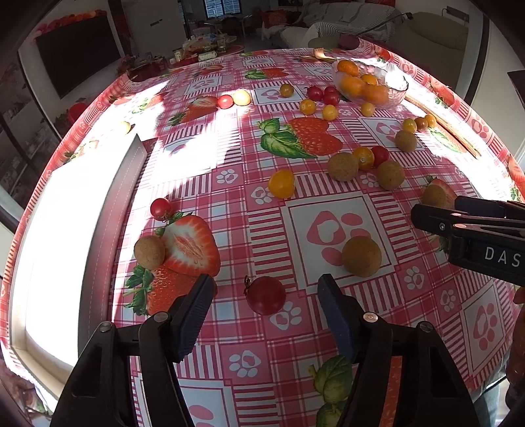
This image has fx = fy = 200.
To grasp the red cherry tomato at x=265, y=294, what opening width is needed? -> 0.023 metres
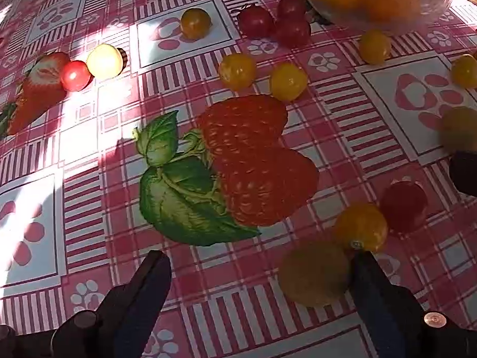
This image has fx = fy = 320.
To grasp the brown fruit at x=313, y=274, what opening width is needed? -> 0.026 metres
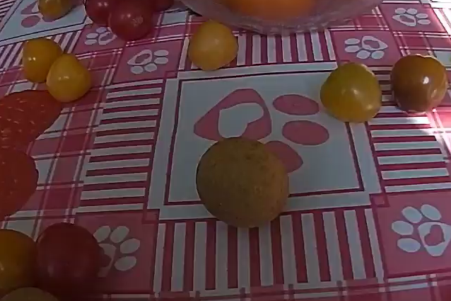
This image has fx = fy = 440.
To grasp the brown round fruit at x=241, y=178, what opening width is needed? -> 0.026 metres
